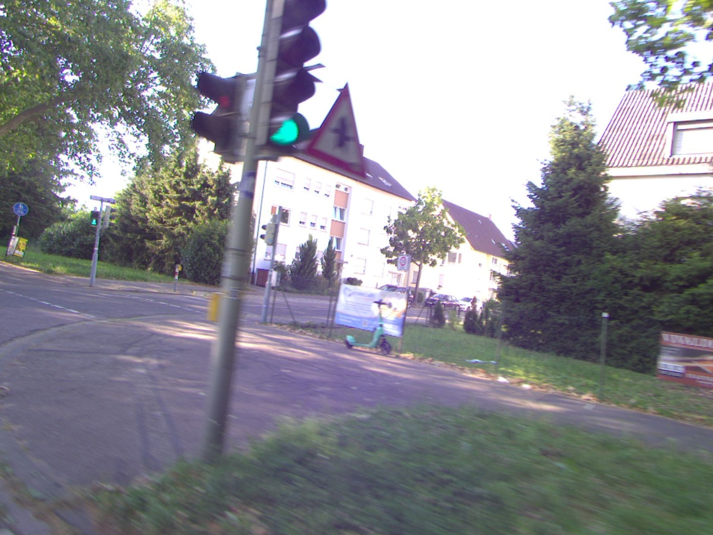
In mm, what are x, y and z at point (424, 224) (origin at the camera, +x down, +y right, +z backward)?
(-3302, 5482, -37926)

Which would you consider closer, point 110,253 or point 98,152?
point 98,152

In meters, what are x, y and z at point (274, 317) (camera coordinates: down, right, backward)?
(1.68, -2.82, -16.66)

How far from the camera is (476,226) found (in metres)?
64.0

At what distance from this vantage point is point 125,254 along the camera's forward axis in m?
37.4

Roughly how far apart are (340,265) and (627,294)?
31.0 m

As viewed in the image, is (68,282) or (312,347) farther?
(68,282)

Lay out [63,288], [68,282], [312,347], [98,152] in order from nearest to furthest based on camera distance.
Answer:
[312,347] → [63,288] → [68,282] → [98,152]

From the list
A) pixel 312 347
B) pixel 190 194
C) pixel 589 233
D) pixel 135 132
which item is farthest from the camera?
pixel 190 194

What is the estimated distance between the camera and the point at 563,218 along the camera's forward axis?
53.6 ft

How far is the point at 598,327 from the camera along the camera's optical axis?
50.9 ft

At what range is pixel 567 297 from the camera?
15.7 m

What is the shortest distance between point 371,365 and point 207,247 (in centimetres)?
2087

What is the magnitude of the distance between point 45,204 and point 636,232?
5712 cm

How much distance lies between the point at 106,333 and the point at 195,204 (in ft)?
76.5

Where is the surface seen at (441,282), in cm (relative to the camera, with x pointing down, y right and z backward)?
(189, 1066, -5886)

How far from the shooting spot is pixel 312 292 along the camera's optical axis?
117ft

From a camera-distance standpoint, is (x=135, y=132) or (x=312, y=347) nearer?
(x=312, y=347)

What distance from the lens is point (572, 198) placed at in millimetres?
16621

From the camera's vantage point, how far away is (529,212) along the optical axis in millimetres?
17591

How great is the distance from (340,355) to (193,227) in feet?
80.9

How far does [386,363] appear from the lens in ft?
32.5

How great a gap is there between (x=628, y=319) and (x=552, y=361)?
297cm
